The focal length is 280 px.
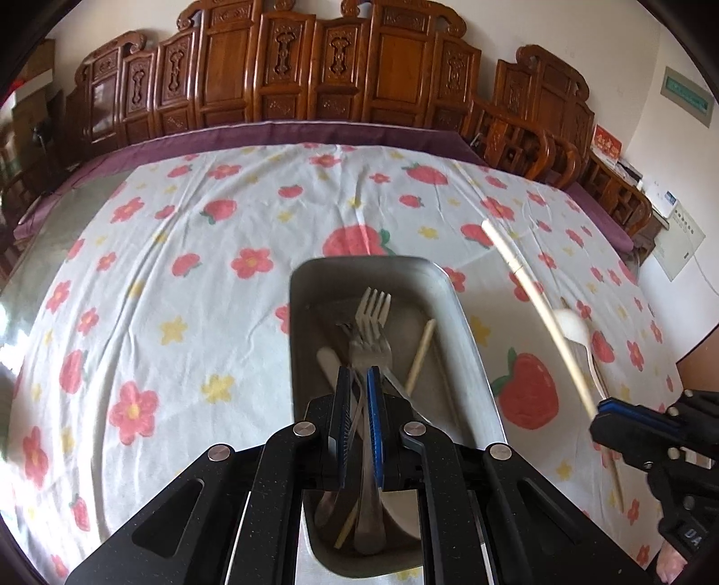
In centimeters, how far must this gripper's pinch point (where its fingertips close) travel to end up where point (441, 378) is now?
11.2

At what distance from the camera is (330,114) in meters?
0.918

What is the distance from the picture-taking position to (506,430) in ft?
0.630

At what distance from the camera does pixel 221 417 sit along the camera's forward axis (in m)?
0.175

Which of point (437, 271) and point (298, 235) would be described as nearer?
point (437, 271)

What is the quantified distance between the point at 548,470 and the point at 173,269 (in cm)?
42.0

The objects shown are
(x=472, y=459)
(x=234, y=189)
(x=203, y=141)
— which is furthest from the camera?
(x=203, y=141)

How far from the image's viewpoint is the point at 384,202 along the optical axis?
0.361 metres

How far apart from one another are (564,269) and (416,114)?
3.135 feet

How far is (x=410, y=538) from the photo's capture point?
12.7 centimetres

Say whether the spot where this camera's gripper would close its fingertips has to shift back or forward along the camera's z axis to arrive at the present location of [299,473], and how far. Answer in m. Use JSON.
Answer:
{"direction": "back", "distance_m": 0.065}

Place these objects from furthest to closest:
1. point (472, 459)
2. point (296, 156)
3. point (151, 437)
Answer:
point (296, 156) → point (151, 437) → point (472, 459)

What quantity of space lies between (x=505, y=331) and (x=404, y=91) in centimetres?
108.7

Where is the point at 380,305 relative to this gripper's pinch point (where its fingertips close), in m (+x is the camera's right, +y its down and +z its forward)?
(0.018, -0.035, 0.097)

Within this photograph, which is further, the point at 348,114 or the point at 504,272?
the point at 348,114

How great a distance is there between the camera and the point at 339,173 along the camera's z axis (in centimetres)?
39.9

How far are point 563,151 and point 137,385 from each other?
1095mm

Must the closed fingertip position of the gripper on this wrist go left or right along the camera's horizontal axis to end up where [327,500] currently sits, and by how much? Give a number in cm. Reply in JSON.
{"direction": "left", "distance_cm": 2.0}

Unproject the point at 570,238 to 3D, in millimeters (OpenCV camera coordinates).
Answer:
(407, -131, 408)

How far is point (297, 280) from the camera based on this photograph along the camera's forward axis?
0.195m

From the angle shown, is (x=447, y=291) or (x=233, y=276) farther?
(x=233, y=276)

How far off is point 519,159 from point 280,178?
0.746m

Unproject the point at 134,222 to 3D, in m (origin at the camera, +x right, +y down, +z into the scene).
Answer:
(-0.328, -0.122, 0.291)

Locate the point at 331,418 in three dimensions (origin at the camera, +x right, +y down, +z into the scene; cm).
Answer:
(-0.9, 3.7, 8.7)

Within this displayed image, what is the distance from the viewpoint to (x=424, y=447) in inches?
2.77

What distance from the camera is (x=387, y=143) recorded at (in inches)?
31.07

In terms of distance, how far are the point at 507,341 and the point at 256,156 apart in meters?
0.481
